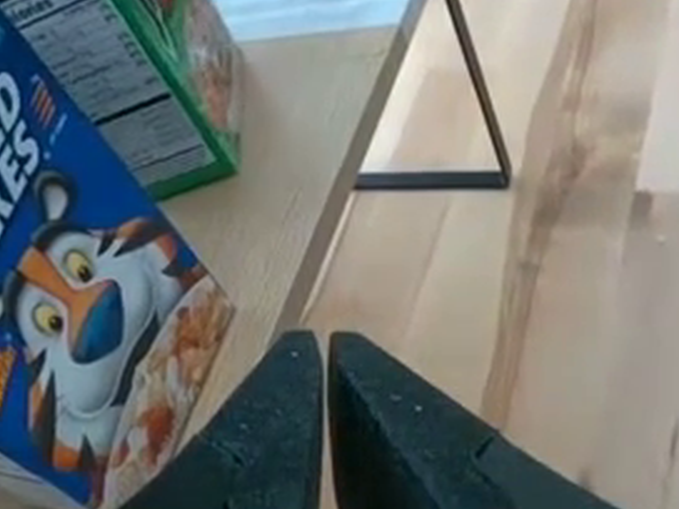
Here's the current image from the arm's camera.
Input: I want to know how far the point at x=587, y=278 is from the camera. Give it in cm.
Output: around 37.9 cm
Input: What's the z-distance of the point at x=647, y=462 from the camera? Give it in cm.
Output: around 32.2 cm
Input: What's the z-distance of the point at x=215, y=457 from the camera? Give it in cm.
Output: around 7.0 cm
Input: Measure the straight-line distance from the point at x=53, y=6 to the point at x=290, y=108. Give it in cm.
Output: around 9.2 cm
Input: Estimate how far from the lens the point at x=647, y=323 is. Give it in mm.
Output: around 356 mm
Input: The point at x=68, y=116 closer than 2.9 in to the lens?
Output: no
